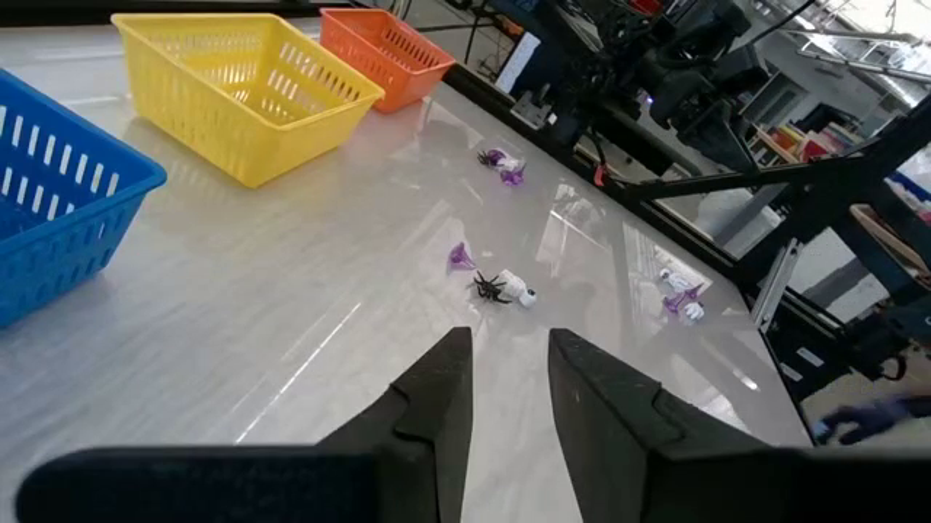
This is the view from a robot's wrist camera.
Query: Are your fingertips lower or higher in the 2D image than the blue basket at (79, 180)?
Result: lower
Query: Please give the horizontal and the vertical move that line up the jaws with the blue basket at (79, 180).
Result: 17.8 cm left / 2.2 cm up
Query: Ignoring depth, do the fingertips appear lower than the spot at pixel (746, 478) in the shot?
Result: no
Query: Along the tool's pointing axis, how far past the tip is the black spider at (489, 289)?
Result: approximately 23.6 cm
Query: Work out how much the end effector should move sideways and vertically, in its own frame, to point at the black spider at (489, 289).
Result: 0.4 cm right / 8.5 cm down
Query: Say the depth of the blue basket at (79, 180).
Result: approximately 20.0 cm
